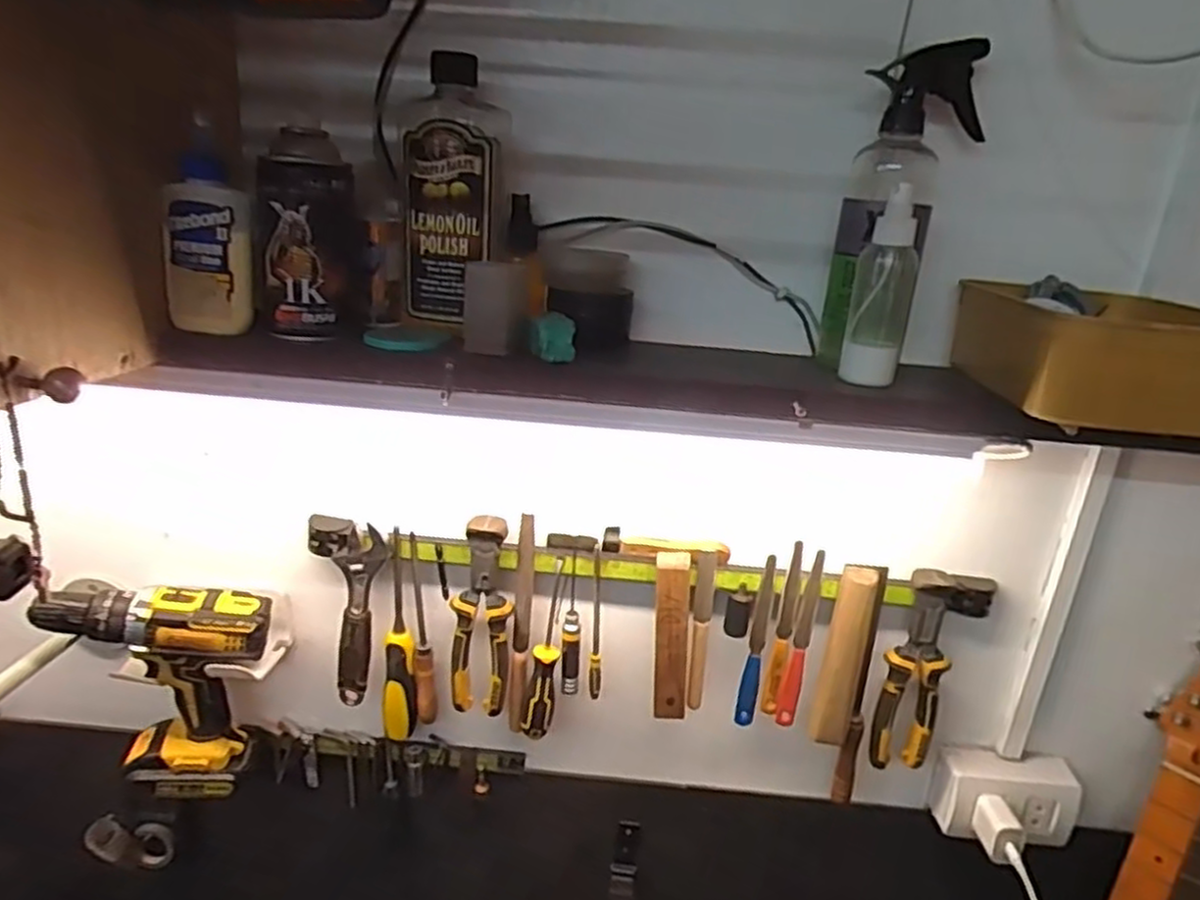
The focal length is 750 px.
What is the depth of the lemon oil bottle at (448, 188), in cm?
57.3
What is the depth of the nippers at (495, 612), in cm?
71.9
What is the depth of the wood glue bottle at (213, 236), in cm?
52.7
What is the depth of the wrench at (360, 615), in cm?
73.1
